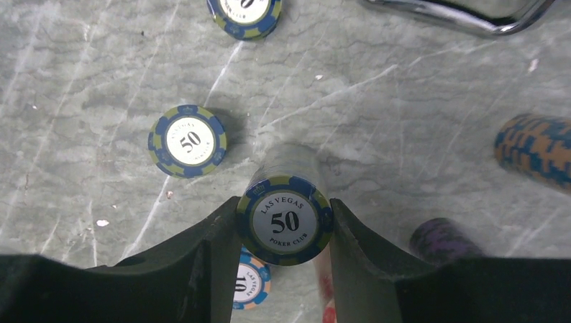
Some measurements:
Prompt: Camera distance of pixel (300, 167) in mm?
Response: approx. 144 mm

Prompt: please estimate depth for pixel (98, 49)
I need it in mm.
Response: approx. 186 mm

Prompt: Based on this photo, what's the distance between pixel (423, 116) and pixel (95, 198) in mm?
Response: approx. 219 mm

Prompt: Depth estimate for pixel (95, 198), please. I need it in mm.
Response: approx. 209 mm

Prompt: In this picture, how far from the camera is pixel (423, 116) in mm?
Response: approx. 191 mm

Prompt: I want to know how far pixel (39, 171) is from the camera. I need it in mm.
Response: approx. 205 mm

